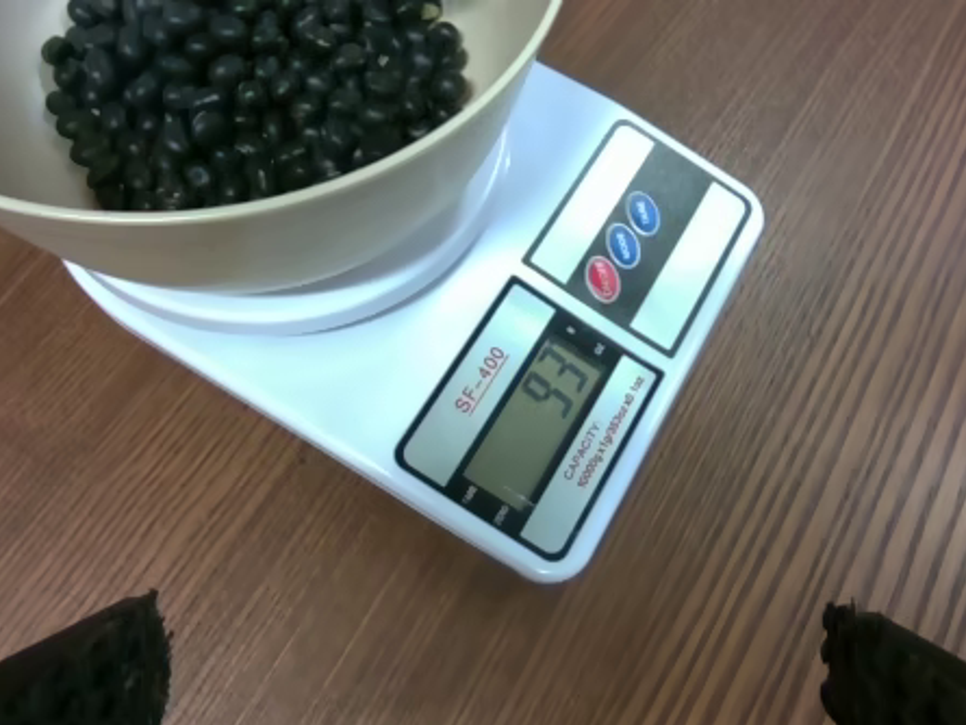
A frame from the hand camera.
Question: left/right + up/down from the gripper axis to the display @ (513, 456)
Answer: Right 0.1 centimetres and down 3.4 centimetres

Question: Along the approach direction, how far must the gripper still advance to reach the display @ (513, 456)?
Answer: 10.4 centimetres

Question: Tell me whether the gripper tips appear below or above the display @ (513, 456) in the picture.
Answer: Below

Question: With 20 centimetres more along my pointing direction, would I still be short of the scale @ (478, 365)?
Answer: No

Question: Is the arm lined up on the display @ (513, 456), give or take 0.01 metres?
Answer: No

